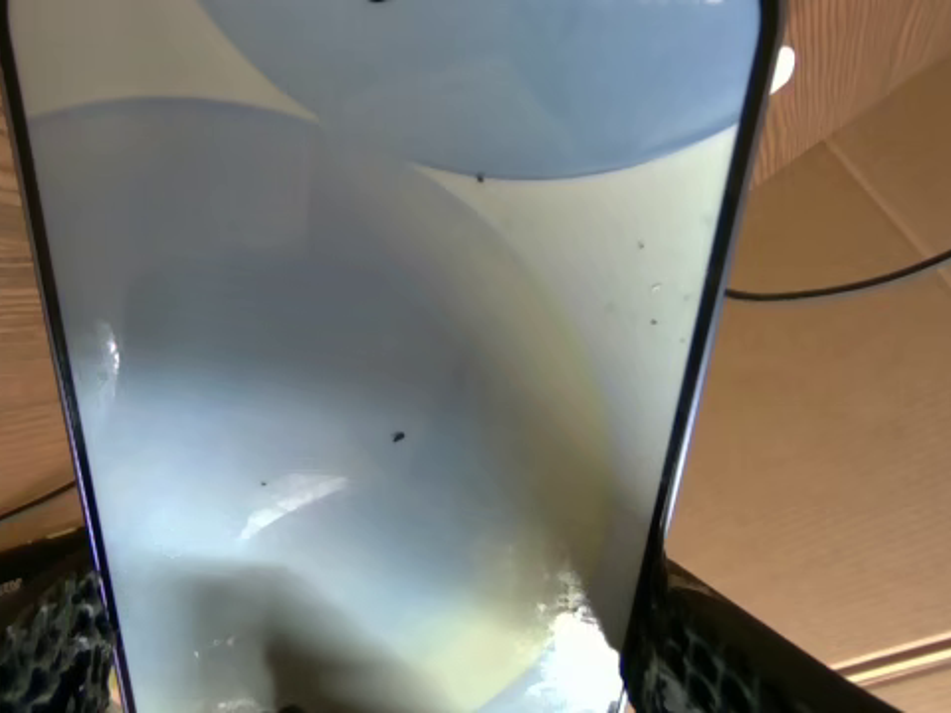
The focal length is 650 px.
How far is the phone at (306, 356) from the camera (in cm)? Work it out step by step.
Real size: about 7.2 cm
Opposite edges: (58, 356), (708, 356)
Apparent size = 708 - 58 = 650 px
Distance = focal length * real size / apparent size = 650 * 7.2 / 650 = 7.2 cm
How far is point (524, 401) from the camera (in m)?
0.07
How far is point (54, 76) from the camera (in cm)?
6.1
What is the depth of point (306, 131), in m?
0.06
